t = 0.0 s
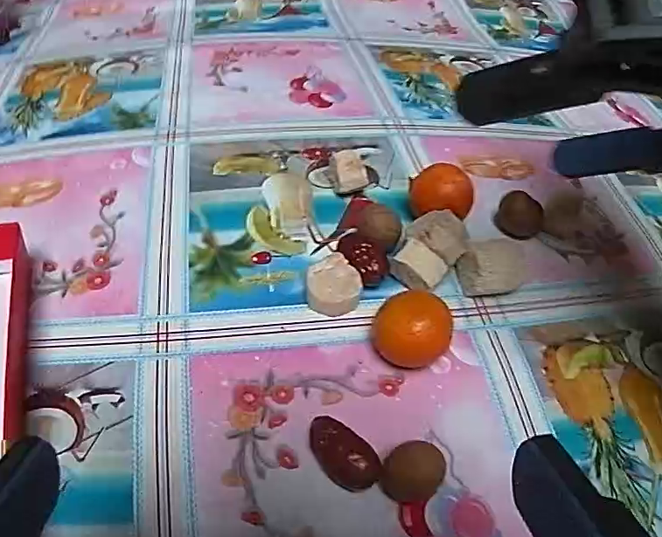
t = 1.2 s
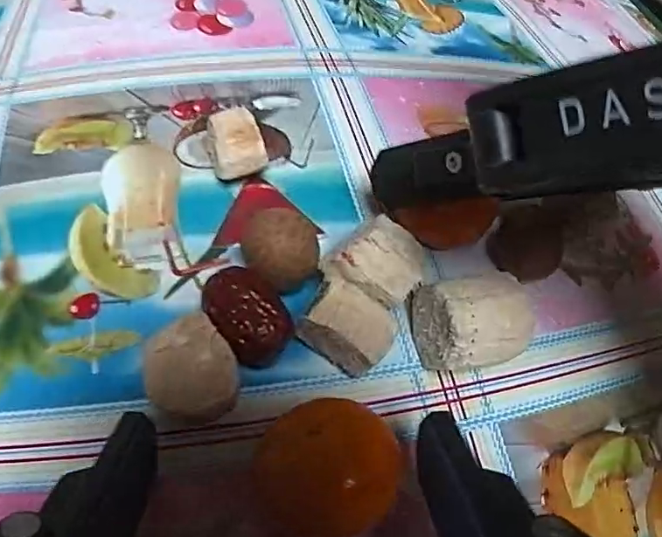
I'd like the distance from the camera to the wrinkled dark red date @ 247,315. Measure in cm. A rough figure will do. 13 cm
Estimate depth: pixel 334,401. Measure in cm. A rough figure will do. 11 cm
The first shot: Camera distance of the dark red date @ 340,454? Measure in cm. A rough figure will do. 17 cm
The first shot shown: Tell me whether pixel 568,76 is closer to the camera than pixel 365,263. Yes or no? yes
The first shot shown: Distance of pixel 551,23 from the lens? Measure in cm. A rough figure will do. 53 cm
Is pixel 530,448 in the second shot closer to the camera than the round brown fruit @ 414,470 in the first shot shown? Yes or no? yes
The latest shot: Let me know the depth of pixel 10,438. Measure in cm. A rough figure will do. 11 cm
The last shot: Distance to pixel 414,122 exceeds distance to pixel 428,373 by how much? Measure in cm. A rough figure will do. 6 cm
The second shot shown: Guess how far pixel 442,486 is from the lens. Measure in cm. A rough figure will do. 10 cm
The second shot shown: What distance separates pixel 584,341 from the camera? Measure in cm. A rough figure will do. 16 cm
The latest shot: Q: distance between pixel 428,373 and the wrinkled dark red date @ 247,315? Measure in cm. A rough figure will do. 5 cm
